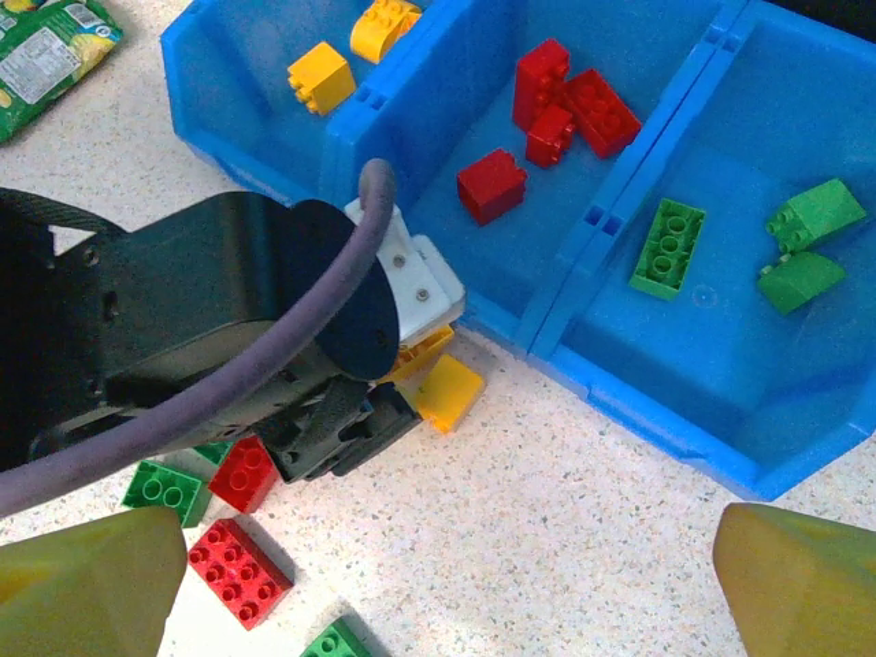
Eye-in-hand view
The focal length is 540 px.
Operator: If I'm looking into the lens and want the green lego at x=667, y=252 moved next to the plain yellow lego at x=320, y=75, do I move it to my right or left?
Robot: right
Operator: If the items were numbered upward starting from the bottom of the picture, which of the green lego at x=667, y=252 or the plain yellow lego at x=320, y=75 gets the larger number?
Robot: the plain yellow lego
Operator: Two claims: the plain yellow lego at x=320, y=75 is to the left of the green lego at x=667, y=252, or the plain yellow lego at x=320, y=75 is to the right of the green lego at x=667, y=252, from the camera's view. Which direction appears in the false claim: left or right?
Robot: right
